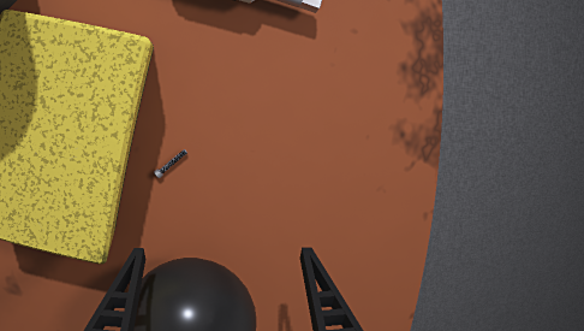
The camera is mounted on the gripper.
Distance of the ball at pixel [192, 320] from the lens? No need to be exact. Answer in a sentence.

The ball at pixel [192, 320] is at a depth of 153 mm.

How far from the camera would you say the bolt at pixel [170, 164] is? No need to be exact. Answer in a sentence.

Measured from the camera, the bolt at pixel [170, 164] is 189 mm away.

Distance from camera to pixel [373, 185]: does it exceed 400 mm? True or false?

false

